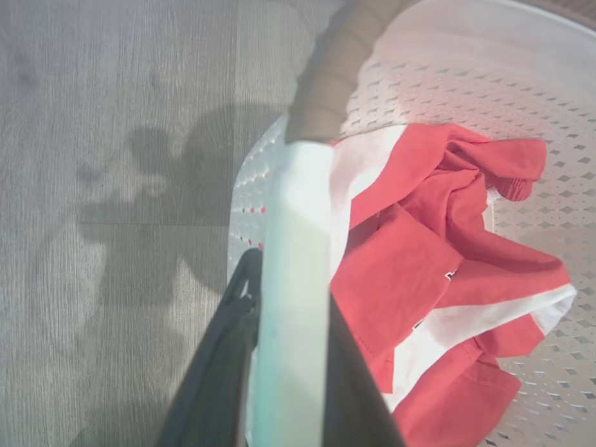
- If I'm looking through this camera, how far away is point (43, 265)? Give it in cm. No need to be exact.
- Depth: 35 cm.
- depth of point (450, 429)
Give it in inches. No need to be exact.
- Point (450, 429) sits about 8 in away.
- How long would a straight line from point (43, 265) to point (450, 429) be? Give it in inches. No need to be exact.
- Approximately 17 in.
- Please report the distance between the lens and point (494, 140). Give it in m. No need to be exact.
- 0.22 m.
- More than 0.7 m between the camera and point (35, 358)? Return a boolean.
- false
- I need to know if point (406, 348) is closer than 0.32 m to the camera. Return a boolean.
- true
